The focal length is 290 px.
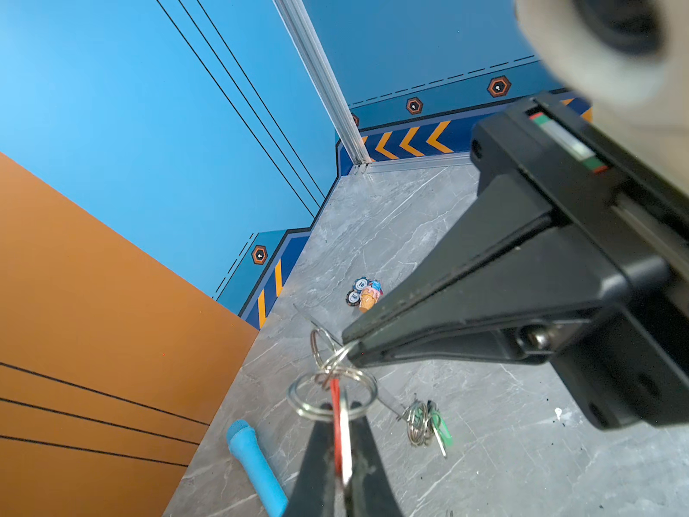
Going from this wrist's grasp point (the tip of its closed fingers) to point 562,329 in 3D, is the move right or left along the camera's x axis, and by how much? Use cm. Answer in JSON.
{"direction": "right", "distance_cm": 7.2}

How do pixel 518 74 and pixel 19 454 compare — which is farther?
pixel 518 74

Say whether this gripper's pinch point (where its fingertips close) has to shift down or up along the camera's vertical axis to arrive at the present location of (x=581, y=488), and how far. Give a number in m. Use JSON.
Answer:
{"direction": "down", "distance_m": 0.196}

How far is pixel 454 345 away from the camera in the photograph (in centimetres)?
11.4

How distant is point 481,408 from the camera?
16.59 inches

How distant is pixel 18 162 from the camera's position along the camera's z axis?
0.37m

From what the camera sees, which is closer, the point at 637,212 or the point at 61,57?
the point at 637,212

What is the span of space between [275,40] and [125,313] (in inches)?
24.74

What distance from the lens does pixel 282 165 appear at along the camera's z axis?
723 mm

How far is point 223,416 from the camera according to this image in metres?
0.61

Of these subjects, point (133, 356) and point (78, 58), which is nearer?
point (78, 58)

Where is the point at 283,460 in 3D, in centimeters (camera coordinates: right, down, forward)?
(-10.5, 32.5, 50.5)

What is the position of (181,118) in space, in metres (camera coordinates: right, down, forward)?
(-0.297, -0.239, 0.521)

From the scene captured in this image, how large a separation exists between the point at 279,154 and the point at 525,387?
0.65 metres

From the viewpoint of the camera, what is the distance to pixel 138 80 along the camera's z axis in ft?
1.52

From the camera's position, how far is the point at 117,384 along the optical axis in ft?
1.56

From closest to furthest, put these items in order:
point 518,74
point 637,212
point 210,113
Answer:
point 637,212, point 210,113, point 518,74

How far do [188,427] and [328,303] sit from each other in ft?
1.17

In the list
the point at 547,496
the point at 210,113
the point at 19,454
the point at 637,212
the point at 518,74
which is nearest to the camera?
the point at 637,212

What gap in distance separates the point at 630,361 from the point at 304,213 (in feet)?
2.47

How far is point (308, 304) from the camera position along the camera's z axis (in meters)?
0.68

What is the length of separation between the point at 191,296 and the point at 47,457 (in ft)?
0.91

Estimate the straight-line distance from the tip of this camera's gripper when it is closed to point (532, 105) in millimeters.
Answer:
121

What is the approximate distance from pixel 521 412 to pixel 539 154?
1.380 feet

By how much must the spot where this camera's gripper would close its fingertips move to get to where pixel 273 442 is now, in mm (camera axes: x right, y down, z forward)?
(-127, 263, 437)

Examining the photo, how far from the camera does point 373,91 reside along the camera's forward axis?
77.3 centimetres

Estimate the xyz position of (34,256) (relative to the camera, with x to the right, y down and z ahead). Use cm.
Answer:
(-41.9, -0.2, 38.6)
